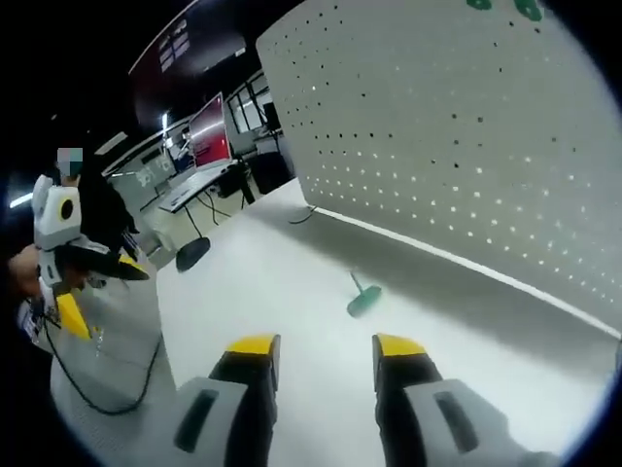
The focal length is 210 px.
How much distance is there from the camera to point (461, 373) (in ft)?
0.420

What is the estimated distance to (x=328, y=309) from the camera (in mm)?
231

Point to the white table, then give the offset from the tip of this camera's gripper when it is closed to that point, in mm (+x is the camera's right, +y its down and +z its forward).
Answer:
(292, 292), offset (-53, 15, 137)

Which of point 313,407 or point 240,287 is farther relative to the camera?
point 240,287

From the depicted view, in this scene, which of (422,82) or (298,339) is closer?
(422,82)

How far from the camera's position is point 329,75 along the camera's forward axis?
7.82 inches

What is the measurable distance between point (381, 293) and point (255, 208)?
0.409 metres

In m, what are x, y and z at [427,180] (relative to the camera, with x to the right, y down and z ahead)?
(0.117, -0.066, 0.204)

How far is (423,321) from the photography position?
18.6cm

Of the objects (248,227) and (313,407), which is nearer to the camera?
(313,407)

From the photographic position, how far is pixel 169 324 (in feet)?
0.843

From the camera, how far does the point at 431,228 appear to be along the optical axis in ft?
0.779

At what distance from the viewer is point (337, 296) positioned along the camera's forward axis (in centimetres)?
24.3

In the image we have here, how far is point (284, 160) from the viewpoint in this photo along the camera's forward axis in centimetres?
244.1

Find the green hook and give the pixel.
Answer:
[362, 298]

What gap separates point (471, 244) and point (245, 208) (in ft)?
1.719

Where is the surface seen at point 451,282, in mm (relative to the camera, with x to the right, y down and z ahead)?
(155, 52, 210)

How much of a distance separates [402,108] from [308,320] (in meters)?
0.256

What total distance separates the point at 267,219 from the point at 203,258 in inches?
6.70
